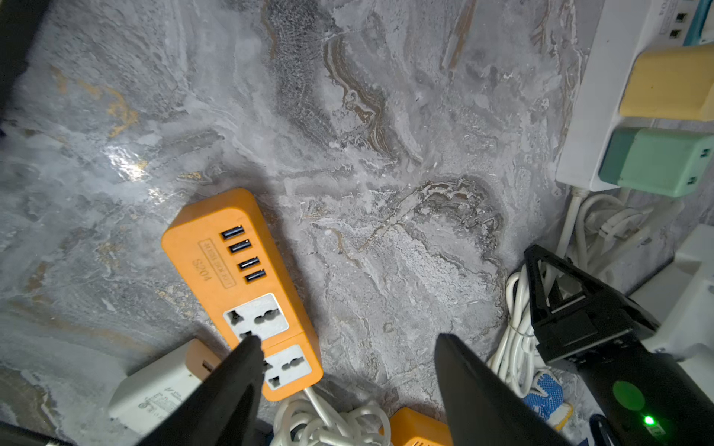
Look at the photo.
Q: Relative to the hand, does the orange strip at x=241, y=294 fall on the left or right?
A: Pretty sure it's left.
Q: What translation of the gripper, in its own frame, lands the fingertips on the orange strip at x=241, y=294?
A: Shift 7.1 centimetres left, 3.0 centimetres down and 5.9 centimetres forward.
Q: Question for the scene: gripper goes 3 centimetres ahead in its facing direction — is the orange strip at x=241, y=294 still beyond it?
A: Yep.
